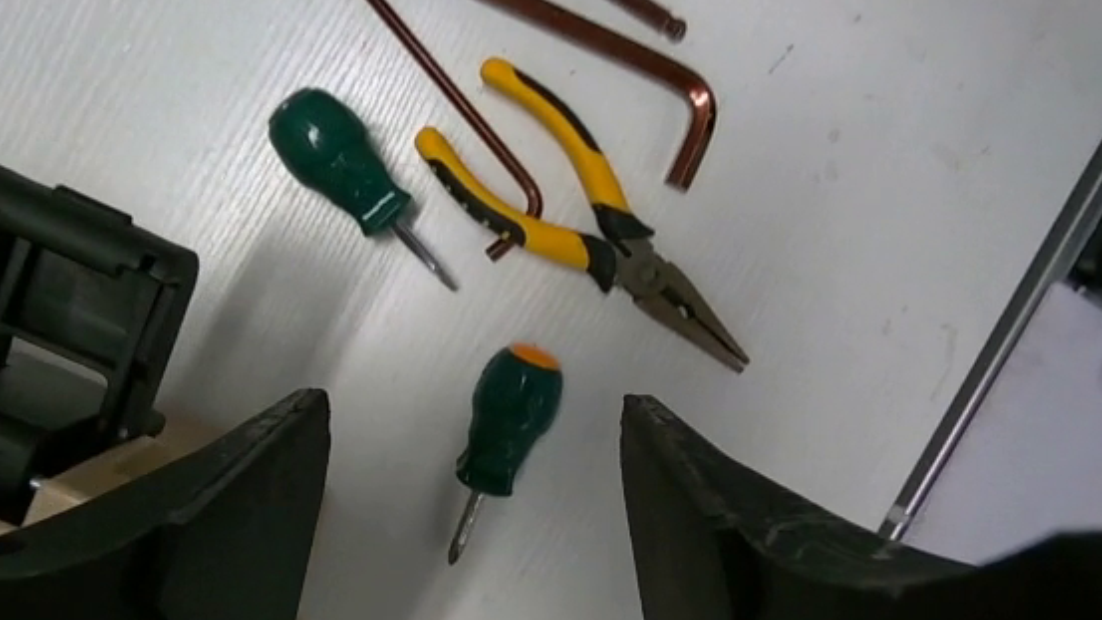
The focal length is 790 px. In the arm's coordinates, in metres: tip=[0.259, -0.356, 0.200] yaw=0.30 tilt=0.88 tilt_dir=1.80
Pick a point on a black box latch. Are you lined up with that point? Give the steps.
Black box latch: at (44, 315)
Going straight down, the gripper lands at: (451, 358)
Gap right in the picture ≈ -0.104 m
Gap up in the picture ≈ 0.018 m
Picture right, in the arm's axes = (cos(yaw), sin(yaw)) = (cos(0.30), sin(0.30)) = (0.955, 0.296)
Picture up, in the arm's axes = (-sin(yaw), cos(yaw)) = (-0.296, 0.955)
Move = gap right × picture right + gap up × picture up = -0.104 × (0.955, 0.296) + 0.018 × (-0.296, 0.955) = (-0.105, -0.014) m
New position = tip + move = (0.259, -0.356) + (-0.105, -0.014) = (0.154, -0.370) m
Distance to move = √((-0.105)² + (-0.014)²) = 0.106 m
Lined up (within 0.02 m)? 0.106 ≥ 0.02, so no
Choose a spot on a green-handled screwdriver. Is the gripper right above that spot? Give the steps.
Green-handled screwdriver: at (511, 421)
Going straight down, the gripper lands at: (451, 358)
Gap right in the picture ≈ 0.022 m
Gap up in the picture ≈ -0.024 m
Picture right, in the arm's axes = (cos(yaw), sin(yaw)) = (cos(0.30), sin(0.30)) = (0.955, 0.296)
Picture up, in the arm's axes = (-sin(yaw), cos(yaw)) = (-0.296, 0.955)
Move = gap right × picture right + gap up × picture up = 0.022 × (0.955, 0.296) + (-0.024) × (-0.296, 0.955) = (0.028, -0.016) m
New position = tip + move = (0.259, -0.356) + (0.028, -0.016) = (0.287, -0.372) m
Distance to move = √(0.028² + (-0.016)²) = 0.032 m
Lined up (within 0.02 m)? 0.032 ≥ 0.02, so no
